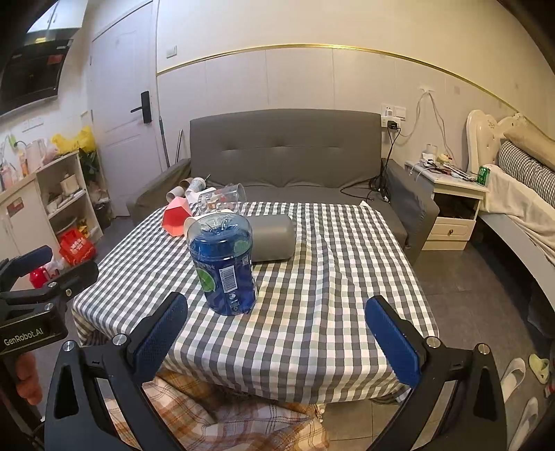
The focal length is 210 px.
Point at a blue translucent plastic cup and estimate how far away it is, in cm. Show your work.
Position in the image: (224, 264)
Edge pixels: (194, 267), (251, 259)
Span in pixels = √((251 - 194)² + (267 - 259)²) = 58 px
True span ≈ 6.1 cm
Distance from the camera = focal length × true span / span in pixels = 210 × 6.1 / 58 = 22.1 cm
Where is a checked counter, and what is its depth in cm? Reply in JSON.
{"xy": [330, 305], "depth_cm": 25.0}
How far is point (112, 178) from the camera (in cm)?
153.7
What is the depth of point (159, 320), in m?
0.074
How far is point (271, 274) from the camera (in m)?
0.308
